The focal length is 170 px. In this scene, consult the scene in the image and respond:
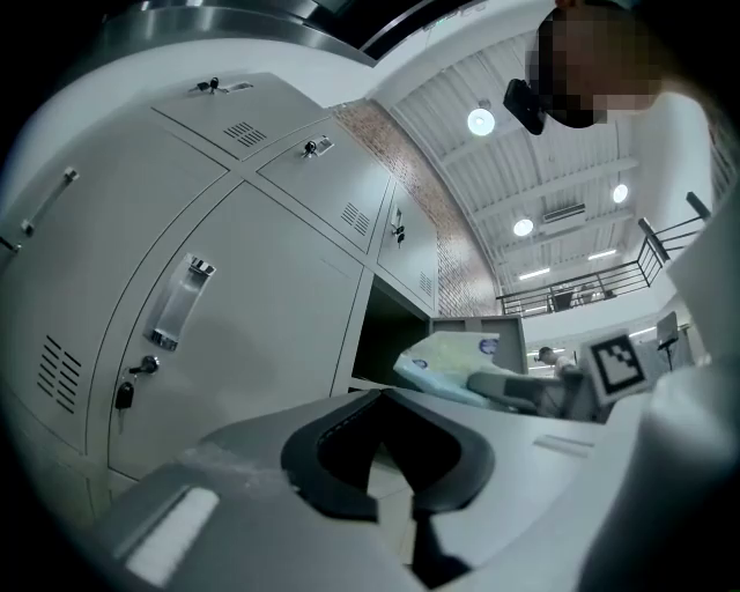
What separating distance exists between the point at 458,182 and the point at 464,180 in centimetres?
14.0

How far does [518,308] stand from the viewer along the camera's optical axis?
385.4 cm

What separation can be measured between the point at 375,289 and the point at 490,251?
19.124ft

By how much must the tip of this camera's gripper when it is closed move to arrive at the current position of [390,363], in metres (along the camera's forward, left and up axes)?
(0.427, -0.049, -0.159)

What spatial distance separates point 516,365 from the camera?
0.34 meters

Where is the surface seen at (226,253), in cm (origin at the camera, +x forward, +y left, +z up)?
(17.8, 18.3, 5.5)

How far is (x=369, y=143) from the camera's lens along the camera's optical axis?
4.698 feet

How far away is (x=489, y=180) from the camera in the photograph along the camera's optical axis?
3.21 metres

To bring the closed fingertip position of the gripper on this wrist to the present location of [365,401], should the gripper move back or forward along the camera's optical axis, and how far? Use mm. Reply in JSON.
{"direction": "back", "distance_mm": 20}

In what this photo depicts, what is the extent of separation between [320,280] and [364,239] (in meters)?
0.15

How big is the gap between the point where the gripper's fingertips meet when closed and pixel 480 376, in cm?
14.5

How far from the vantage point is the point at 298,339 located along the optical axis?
22.2cm

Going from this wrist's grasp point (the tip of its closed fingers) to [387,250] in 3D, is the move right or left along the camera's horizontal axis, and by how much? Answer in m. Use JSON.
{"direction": "right", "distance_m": 0.030}

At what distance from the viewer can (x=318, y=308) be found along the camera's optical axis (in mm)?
255

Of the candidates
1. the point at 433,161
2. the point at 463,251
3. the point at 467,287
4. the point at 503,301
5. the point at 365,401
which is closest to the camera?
the point at 365,401

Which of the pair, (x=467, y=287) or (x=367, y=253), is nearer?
(x=367, y=253)

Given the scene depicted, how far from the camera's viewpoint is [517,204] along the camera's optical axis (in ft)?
10.93

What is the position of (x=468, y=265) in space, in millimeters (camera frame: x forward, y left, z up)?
(2668, -1604, 538)

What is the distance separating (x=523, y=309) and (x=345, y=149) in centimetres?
534.6

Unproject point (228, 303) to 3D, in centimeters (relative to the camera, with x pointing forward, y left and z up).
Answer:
(17.0, 16.8, -0.7)

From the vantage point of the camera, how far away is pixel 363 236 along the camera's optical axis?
0.37 m

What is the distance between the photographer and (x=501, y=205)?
3.54m

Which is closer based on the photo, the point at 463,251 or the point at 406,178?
the point at 406,178

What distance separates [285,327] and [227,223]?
162 millimetres

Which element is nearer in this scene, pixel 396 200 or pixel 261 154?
pixel 261 154

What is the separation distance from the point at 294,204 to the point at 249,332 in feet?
0.72

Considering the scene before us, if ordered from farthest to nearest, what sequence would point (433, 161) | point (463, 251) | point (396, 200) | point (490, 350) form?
point (433, 161) → point (463, 251) → point (396, 200) → point (490, 350)
